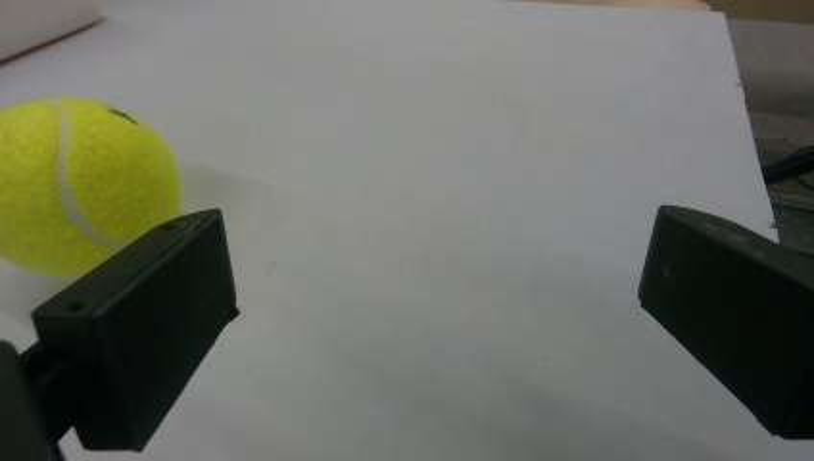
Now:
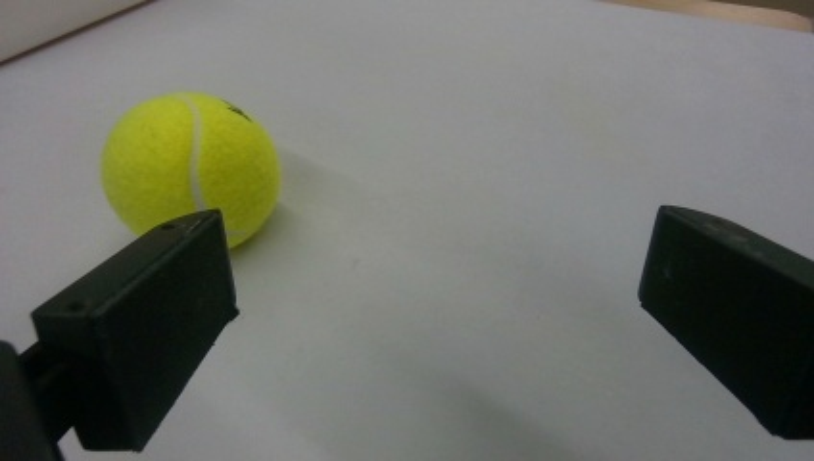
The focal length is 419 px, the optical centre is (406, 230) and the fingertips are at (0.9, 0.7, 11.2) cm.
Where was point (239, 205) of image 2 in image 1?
[126, 212]
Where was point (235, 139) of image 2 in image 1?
[113, 140]
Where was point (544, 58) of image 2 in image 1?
[464, 55]
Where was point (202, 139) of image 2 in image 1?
[70, 141]
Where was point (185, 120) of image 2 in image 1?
[48, 121]
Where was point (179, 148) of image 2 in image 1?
[41, 152]
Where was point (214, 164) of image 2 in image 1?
[86, 167]
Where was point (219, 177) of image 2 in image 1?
[95, 182]
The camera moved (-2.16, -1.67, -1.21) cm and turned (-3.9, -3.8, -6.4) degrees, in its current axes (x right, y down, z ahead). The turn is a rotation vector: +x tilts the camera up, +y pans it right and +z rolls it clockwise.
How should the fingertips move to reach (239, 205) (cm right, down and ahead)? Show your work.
Same point in image 1: (126, 212)
Lens distortion: small
Corrected for the turn = (126, 212) rotated by (3.9, 3.8, 6.4) degrees = (168, 156)
Parallax in x = 168 - 239 = -71 px
Pixels from centre = 168 - 406 = -238 px
Depth = (focal length · move right - pixels from centre · move ahead) / parallax = (419 · (-2.16) - (-238) · (-1.21)) / (-71) = (-905.04 - 287.98) / (-71) = -1193.02 / (-71) = 16.8 cm
Right of the camera = (x - centre x) · depth / focal length = (239 - 406) · 16.8 / 419 = -6.7 cm
Down from the camera = (y - centre y) · depth / focal length = (205 - 230) · 16.8 / 419 = -1.0 cm
Offset = (right, down, depth) - fingertips = (-6.7, -1.0, 16.8) - (0.9, 0.7, 11.2) = (-7.6, -1.7, 5.6) cm
Between the fingers? no
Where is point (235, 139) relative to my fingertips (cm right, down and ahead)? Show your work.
Same point in image 1: (113, 140)
Lens distortion: small
Corrected for the turn = (113, 140) rotated by (3.9, 3.8, 6.4) degrees = (160, 84)
Parallax in x = 160 - 235 = -75 px
Pixels from centre = 160 - 406 = -246 px
Depth = (focal length · move right - pixels from centre · move ahead) / parallax = (419 · (-2.16) - (-246) · (-1.21)) / (-75) = (-905.04 - 297.66) / (-75) = -1202.7 / (-75) = 16.0 cm
Right of the camera = (x - centre x) · depth / focal length = (235 - 406) · 16.0 / 419 = -6.5 cm
Down from the camera = (y - centre y) · depth / focal length = (139 - 230) · 16.0 / 419 = -3.5 cm
Offset = (right, down, depth) - fingertips = (-6.5, -3.5, 16.0) - (0.9, 0.7, 11.2) = (-7.4, -4.2, 4.8) cm
Between the fingers? no
